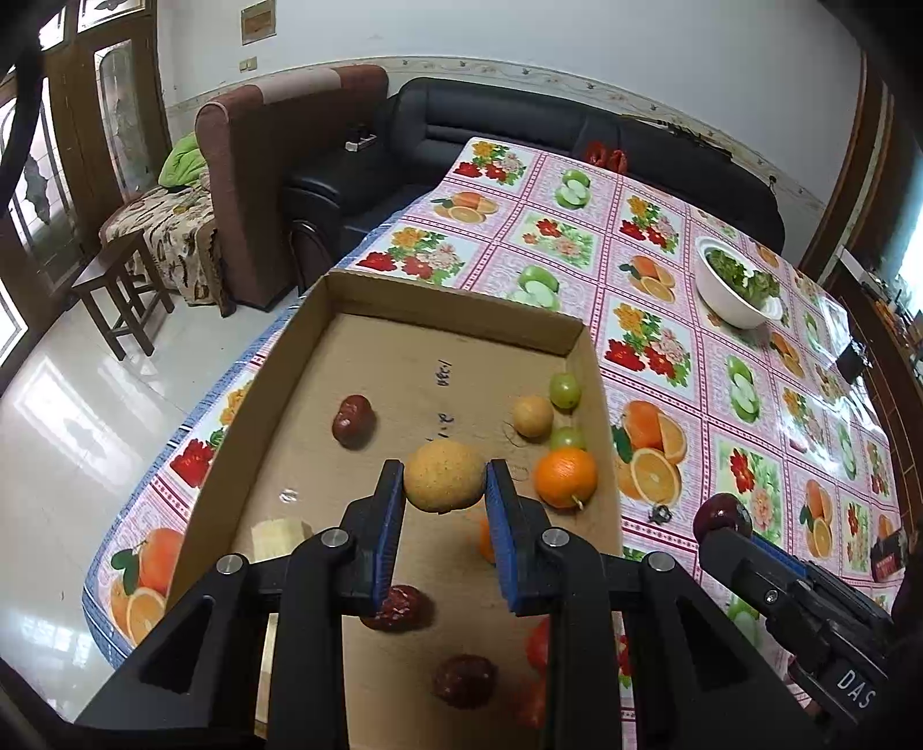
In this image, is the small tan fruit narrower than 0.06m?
Yes.
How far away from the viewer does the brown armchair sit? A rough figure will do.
Approx. 1.04m.
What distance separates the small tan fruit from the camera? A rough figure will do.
Approx. 0.21m.
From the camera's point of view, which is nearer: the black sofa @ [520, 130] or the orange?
The orange.
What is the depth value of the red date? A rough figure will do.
Approx. 0.20m.
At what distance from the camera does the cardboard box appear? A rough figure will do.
Approx. 0.27m.
